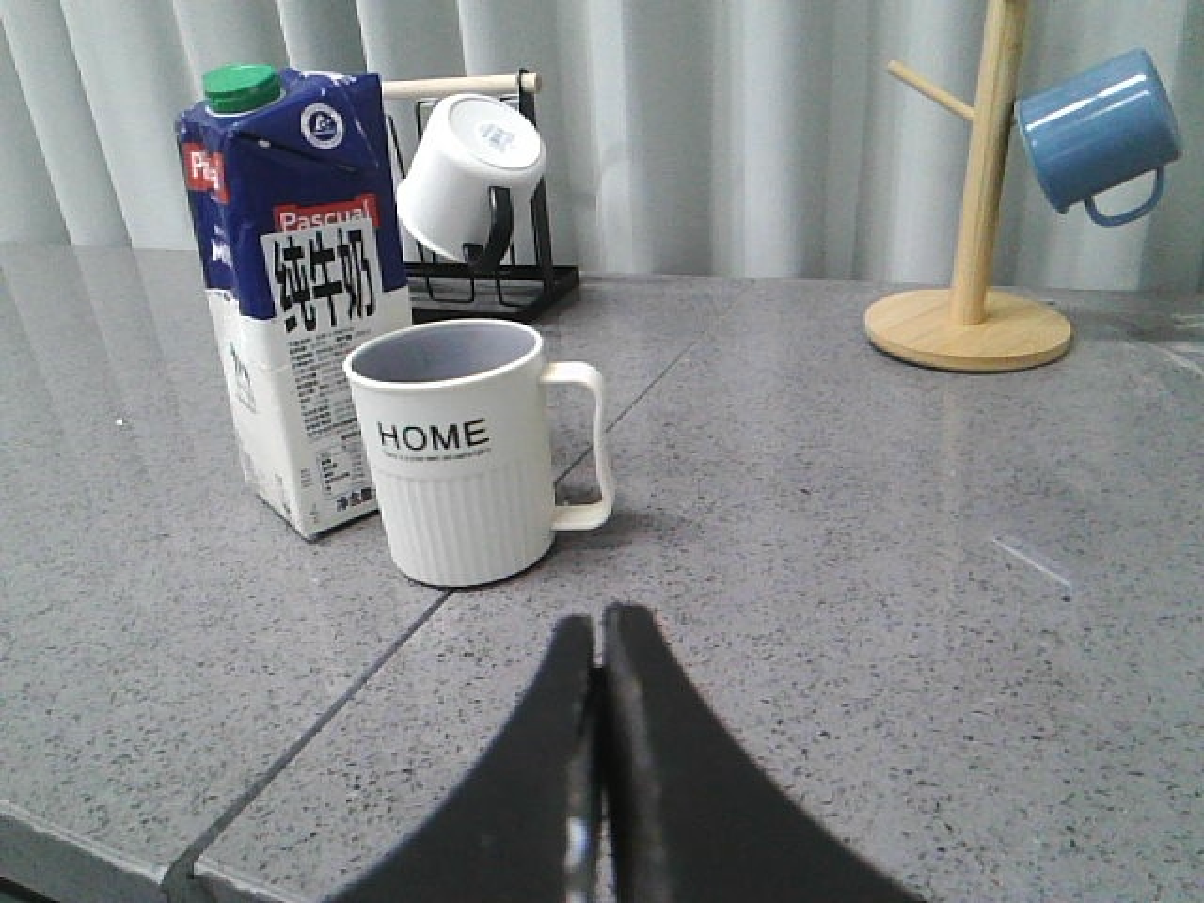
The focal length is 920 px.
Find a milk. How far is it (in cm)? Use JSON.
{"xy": [298, 290], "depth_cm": 39.9}
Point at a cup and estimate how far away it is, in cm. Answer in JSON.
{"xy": [465, 454], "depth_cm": 36.8}
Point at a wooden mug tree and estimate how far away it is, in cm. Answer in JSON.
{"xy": [969, 320], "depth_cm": 60.6}
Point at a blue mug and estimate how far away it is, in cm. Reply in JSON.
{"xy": [1095, 128], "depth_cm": 52.5}
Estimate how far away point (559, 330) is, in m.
0.695
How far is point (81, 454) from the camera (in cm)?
55.1
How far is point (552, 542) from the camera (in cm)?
42.1
